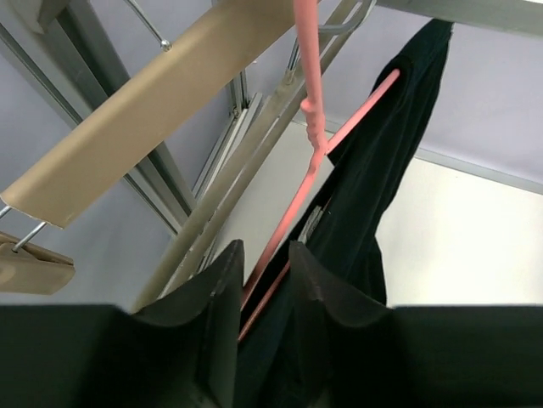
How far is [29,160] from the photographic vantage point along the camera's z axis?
0.22 metres

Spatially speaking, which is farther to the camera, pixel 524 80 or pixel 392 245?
pixel 392 245

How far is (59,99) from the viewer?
196mm

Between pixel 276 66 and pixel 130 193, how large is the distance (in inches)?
14.43

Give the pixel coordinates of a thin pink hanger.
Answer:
[313, 128]

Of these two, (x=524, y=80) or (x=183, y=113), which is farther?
(x=524, y=80)

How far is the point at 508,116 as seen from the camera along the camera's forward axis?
511mm

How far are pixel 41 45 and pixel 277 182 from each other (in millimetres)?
472

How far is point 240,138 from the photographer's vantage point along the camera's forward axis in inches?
24.12

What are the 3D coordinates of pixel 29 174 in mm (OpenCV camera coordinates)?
(-99, -13, 133)

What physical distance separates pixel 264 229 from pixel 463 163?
15.95 inches

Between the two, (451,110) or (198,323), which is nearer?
(198,323)

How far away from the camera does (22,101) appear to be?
199 millimetres

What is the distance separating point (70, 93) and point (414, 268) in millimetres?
529

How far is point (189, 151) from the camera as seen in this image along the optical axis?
511 mm

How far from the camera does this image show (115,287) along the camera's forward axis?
15.69 inches

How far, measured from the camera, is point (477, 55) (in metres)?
0.44

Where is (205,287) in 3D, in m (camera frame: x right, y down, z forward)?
(-0.019, 0.023, 0.093)
